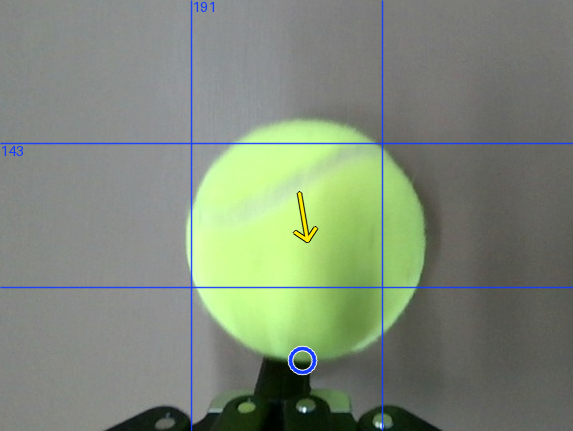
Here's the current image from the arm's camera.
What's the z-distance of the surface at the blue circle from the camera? 14.0 centimetres.
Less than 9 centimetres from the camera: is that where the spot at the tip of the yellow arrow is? No.
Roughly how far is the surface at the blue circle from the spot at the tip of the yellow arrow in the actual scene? 3.8 centimetres.
